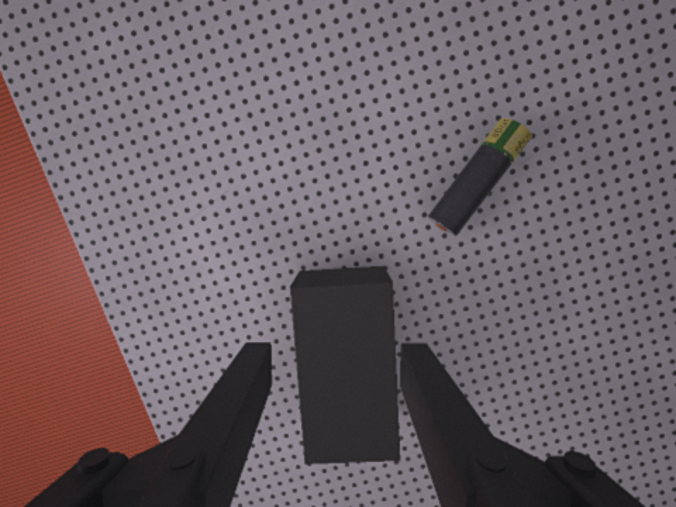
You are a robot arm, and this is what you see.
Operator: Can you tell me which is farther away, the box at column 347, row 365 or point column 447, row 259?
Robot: point column 447, row 259
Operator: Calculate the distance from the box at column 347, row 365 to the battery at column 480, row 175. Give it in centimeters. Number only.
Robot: 13
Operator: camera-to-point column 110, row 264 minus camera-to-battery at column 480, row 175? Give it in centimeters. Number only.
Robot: 3
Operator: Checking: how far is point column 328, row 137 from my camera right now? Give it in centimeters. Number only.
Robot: 22
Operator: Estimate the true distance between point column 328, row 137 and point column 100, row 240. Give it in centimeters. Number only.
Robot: 16
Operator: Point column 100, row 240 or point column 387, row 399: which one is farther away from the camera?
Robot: point column 100, row 240
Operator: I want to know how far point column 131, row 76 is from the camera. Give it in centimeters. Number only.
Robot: 21
